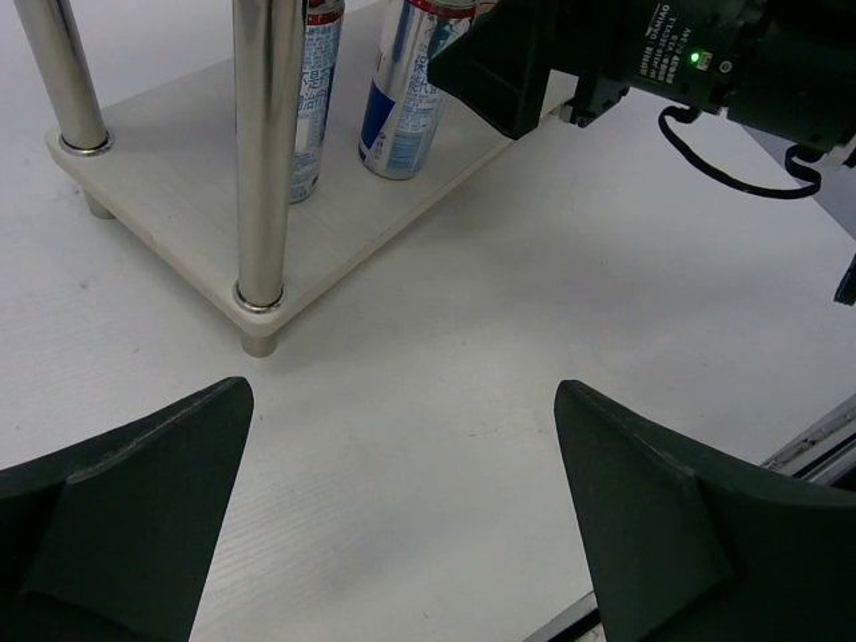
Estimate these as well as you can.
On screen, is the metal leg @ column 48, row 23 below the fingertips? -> no
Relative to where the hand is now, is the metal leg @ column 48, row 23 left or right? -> left
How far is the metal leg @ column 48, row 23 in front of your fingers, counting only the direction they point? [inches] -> 7.1 in
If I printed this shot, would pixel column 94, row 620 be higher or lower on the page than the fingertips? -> lower
